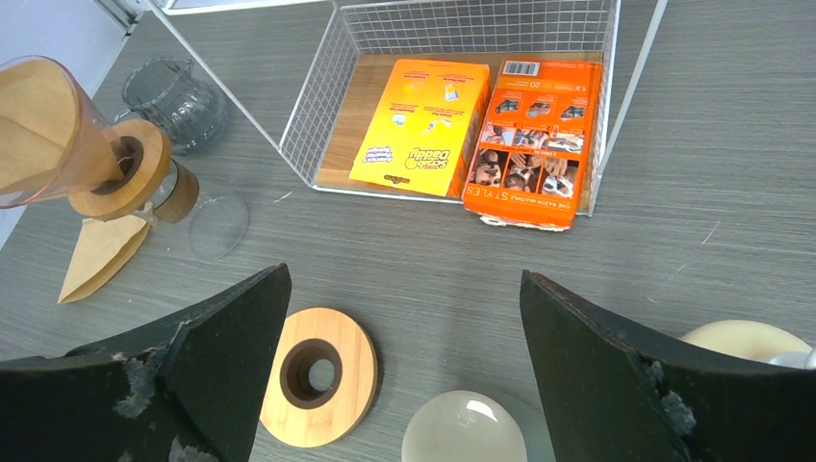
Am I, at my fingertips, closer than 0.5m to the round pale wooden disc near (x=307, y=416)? Yes
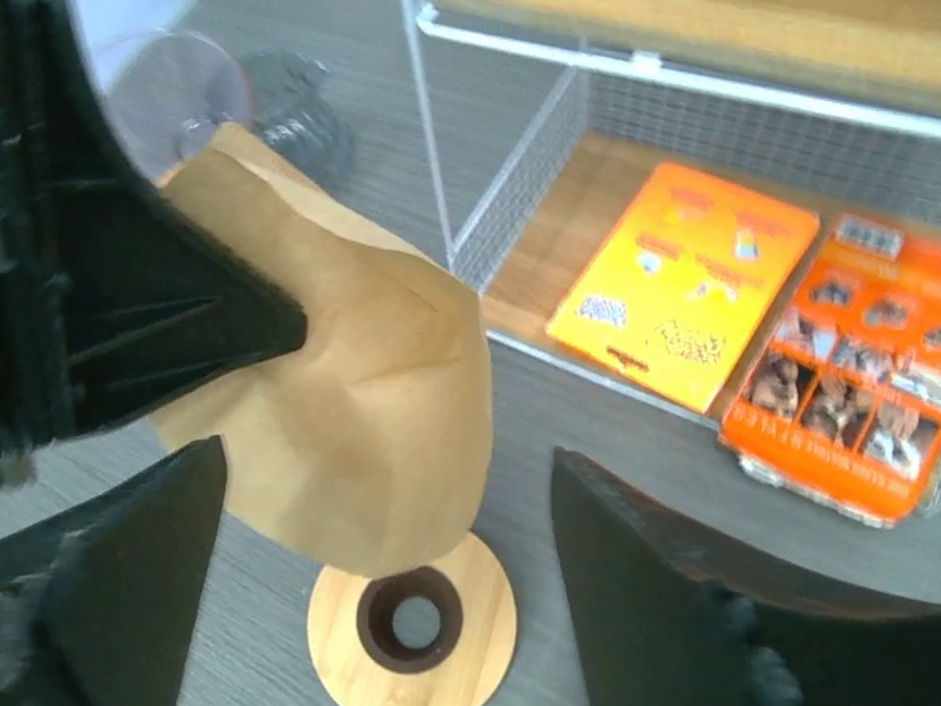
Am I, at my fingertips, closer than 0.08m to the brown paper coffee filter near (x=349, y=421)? Yes
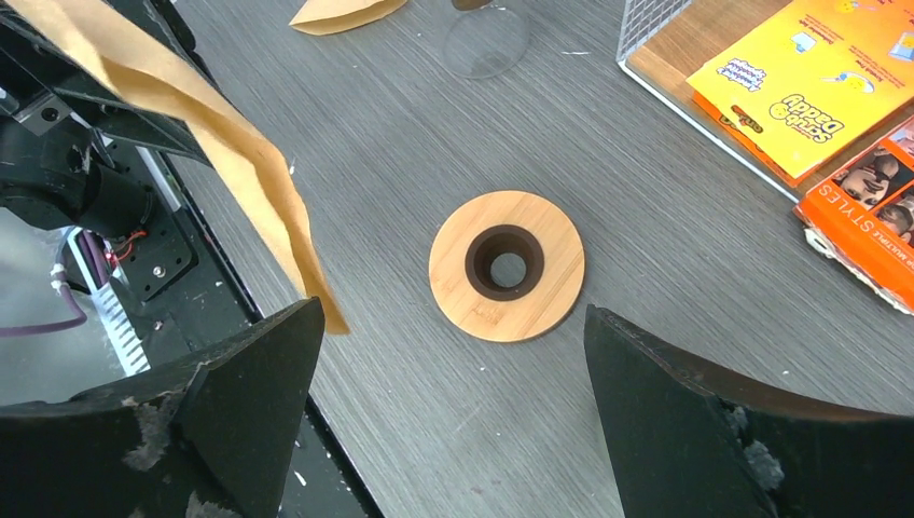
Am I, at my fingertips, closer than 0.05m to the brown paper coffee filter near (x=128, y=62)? No
